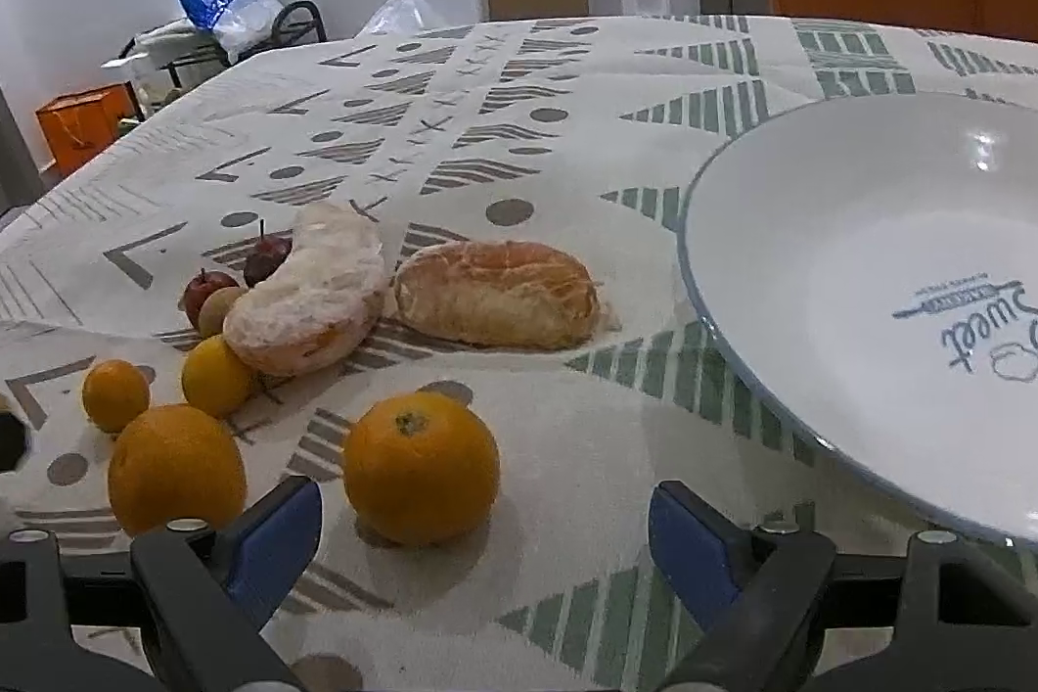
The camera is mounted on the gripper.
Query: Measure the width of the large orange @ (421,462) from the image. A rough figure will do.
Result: I'd estimate 0.04 m.
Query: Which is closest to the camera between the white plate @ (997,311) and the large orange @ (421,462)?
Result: The large orange, I think.
